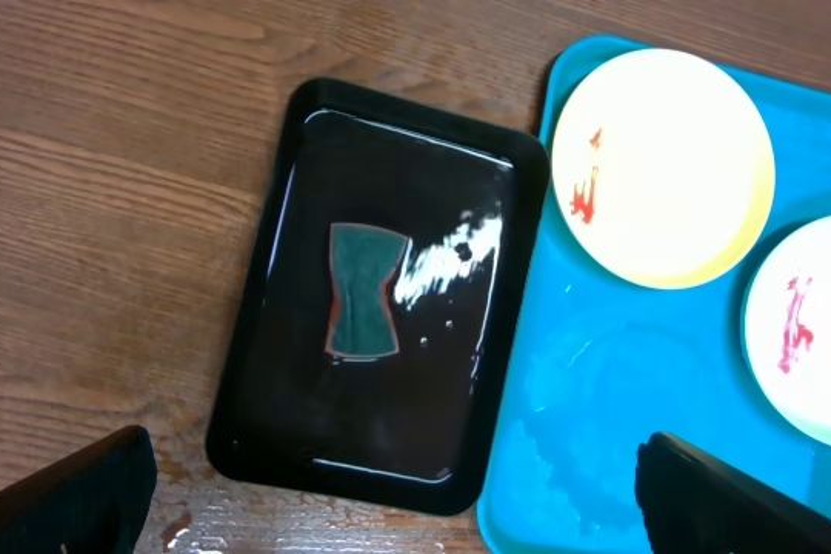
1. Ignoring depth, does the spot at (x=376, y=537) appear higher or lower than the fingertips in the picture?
lower
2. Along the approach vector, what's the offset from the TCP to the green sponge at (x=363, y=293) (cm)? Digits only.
25.6
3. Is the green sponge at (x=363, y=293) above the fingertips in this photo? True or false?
true
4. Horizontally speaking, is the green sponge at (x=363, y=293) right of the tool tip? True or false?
false
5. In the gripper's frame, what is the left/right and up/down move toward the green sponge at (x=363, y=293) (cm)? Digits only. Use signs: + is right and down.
[-2.5, 10.0]
